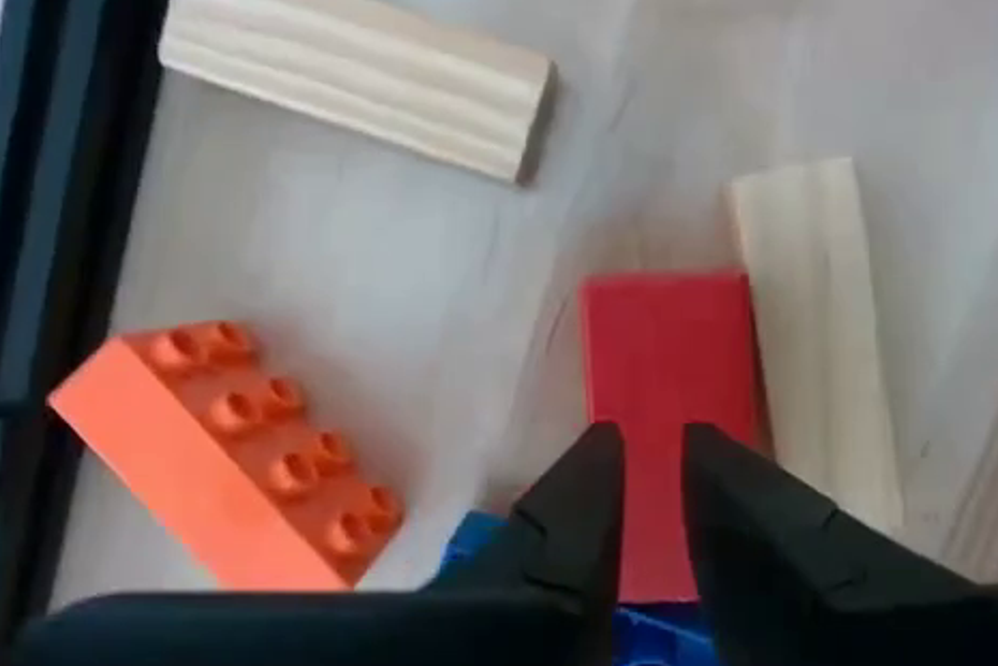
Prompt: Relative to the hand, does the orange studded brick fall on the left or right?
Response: That's left.

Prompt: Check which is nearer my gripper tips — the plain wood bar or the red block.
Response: The red block is closer.

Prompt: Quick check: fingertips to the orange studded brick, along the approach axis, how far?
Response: 1.9 cm more.

